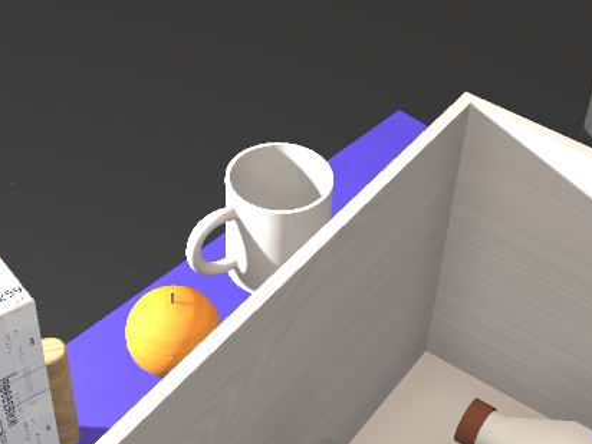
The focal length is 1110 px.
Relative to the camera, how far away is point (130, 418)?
0.456m

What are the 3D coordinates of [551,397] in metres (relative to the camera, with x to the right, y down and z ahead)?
(0.167, 0.115, 0.716)

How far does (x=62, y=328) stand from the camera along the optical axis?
1.862 meters

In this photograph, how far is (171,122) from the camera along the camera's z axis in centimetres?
226.3

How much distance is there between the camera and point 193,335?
0.714 metres

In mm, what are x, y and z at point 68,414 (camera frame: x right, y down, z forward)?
(-136, 115, 684)

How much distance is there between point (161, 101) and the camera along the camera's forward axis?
231.2 cm

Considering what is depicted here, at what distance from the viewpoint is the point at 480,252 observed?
68.1cm

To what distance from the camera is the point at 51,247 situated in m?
1.995

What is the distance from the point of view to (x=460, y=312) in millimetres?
724

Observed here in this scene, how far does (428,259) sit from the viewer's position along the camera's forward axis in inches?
26.85

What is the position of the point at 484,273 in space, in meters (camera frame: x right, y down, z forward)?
(0.119, 0.033, 0.689)
